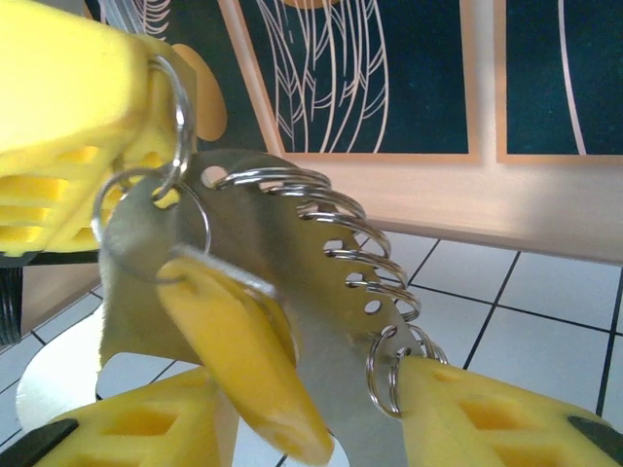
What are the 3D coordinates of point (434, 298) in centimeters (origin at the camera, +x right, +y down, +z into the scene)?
(14.0, 6.9, 43.5)

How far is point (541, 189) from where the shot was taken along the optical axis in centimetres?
43.6

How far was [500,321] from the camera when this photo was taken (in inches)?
15.13

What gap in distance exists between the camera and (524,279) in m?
0.42

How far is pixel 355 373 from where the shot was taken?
3.94 inches

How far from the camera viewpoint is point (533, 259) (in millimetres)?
444

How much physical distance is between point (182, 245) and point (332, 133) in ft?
1.75

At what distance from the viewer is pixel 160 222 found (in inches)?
2.61

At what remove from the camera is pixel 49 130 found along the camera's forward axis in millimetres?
59

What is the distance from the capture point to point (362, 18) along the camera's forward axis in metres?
0.45

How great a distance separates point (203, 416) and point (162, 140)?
0.05 m

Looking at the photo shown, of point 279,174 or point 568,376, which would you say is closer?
point 279,174

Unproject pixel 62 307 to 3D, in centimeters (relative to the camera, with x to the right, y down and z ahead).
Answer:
(-41.9, 11.9, 64.3)

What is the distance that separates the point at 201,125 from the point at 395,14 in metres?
0.46

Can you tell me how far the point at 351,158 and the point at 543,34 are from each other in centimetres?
27.9

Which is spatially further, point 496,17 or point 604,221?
point 604,221

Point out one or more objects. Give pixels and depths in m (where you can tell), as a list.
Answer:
- keyring (343, 256)
- yellow key (243, 360): 0.068 m

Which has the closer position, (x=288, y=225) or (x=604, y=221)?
(x=288, y=225)
